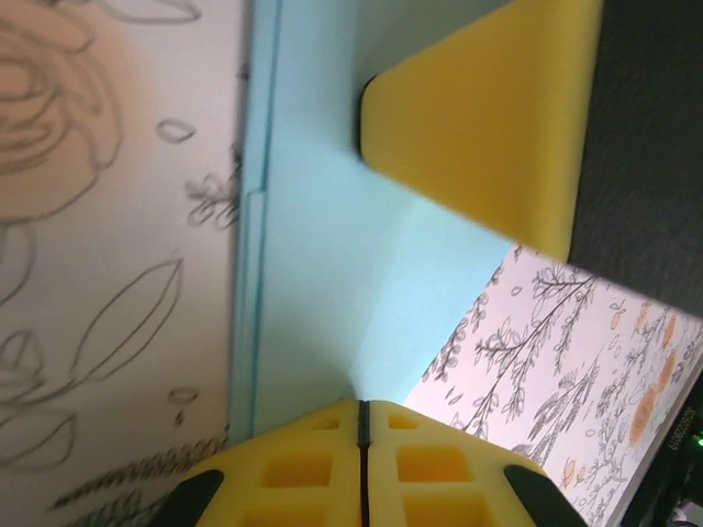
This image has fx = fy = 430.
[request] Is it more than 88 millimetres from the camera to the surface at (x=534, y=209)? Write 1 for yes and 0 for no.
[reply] 0
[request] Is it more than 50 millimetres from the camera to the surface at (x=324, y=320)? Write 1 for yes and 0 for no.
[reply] 1
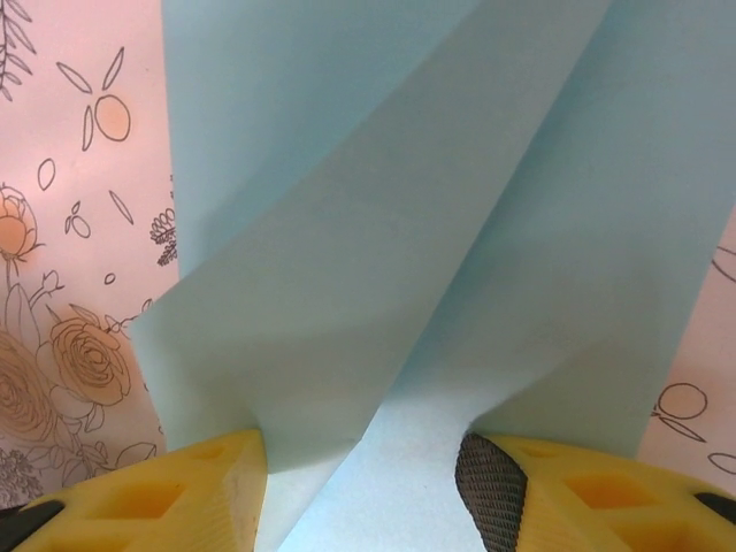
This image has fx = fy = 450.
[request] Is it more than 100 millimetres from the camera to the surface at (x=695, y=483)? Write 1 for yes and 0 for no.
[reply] 0
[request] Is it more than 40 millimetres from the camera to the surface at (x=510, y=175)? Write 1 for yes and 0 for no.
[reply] 1
